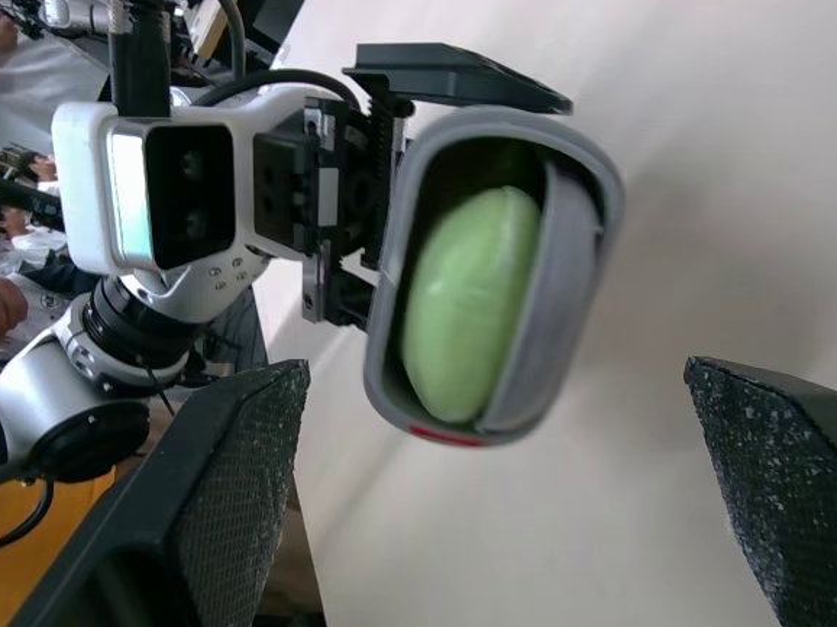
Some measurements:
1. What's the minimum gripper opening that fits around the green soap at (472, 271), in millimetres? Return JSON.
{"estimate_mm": 22}
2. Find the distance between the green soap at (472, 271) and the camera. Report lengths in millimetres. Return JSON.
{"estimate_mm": 101}
